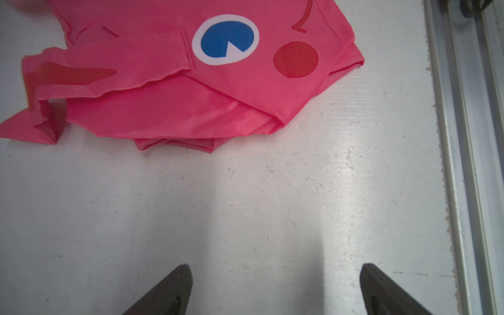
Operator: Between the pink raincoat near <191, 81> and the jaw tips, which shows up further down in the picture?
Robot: the jaw tips
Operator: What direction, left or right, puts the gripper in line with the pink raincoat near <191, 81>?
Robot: left
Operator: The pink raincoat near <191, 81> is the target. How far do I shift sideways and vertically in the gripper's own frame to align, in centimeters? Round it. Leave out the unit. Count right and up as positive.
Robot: (-5, 8)
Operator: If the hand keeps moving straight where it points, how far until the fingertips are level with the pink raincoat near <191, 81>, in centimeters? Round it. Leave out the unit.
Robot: 9
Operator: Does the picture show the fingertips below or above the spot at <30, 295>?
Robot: above
